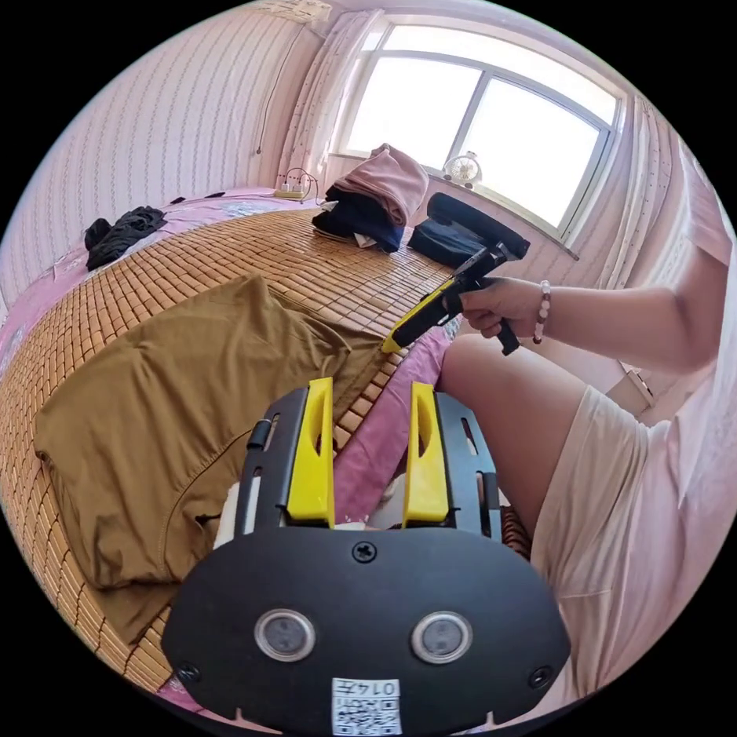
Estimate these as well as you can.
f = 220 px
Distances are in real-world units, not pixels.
**Question:** Say how far the point at (395, 464) is from the point at (382, 195). Use a full sentence.
**Answer:** The vector from the point at (395, 464) to the point at (382, 195) has a length of 61.5 centimeters.

**Question:** Which is at a greater distance from the camera, the point at (525, 292) or the point at (414, 337)? Use a full sentence.
**Answer:** From the camera's viewpoint, the farther of the point at (525, 292) and the point at (414, 337) is the point at (414, 337).

**Question:** What is the depth value of the point at (358, 408)? Use a full sentence.
**Answer:** From the viewpoint of this photo, the point at (358, 408) is 22.3 centimeters away.

**Question:** Where along the depth axis is the point at (279, 271), counting from the camera? Use a full sentence.
**Answer:** The image puts the point at (279, 271) at a depth of 39.1 centimeters.

**Question:** Depth reading at the point at (395, 464)? Use a full sentence.
**Answer:** From the viewpoint of this photo, the point at (395, 464) is 23.1 centimeters away.

**Question:** Can you tell me whether the point at (382, 195) or the point at (360, 469) is closer to the camera? Use a full sentence.
**Answer:** Of the point at (382, 195) and the point at (360, 469), the one in front from the camera's view is the point at (360, 469).

**Question:** How far off is the point at (358, 408) from the point at (414, 337)? Use a full sentence.
**Answer:** Measured point to point, the point at (414, 337) and the point at (358, 408) are 11.3 centimeters apart.

